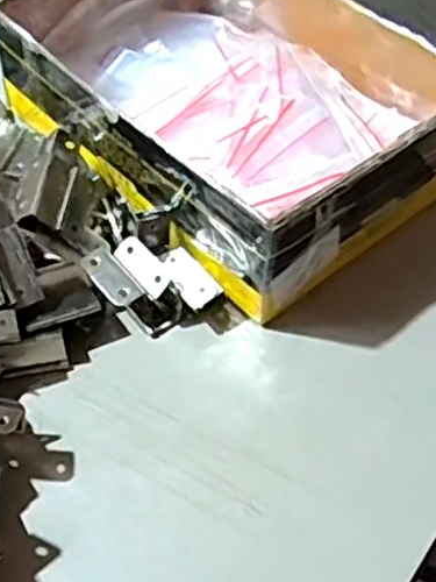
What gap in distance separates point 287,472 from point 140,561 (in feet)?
0.274

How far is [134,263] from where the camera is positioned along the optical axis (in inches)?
16.18

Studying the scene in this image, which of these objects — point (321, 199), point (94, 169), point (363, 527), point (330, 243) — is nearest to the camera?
point (363, 527)

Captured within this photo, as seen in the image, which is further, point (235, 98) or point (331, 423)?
point (235, 98)

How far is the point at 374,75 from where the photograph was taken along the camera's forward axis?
489 mm

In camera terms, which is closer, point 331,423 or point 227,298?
point 331,423

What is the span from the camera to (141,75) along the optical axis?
1.624ft

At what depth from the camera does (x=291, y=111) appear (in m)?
0.457

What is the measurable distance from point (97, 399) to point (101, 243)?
9.7cm

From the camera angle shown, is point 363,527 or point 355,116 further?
point 355,116

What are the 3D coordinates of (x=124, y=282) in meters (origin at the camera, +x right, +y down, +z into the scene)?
(-0.050, -0.004, 0.405)

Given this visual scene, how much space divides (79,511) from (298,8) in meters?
0.353

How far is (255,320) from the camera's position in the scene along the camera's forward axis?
410mm

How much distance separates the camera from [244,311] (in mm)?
412

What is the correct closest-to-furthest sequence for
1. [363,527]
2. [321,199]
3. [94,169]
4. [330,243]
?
[363,527] < [321,199] < [330,243] < [94,169]

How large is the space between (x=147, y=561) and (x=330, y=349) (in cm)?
15.2

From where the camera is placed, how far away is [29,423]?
1.213 ft

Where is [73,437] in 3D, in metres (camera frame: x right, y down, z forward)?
(-0.072, 0.073, 0.366)

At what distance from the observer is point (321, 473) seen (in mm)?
356

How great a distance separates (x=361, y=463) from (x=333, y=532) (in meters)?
0.041

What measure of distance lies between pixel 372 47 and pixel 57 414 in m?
0.295

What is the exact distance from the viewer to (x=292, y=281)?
395 millimetres

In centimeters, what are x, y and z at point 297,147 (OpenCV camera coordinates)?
(4.5, -8.2, 44.7)
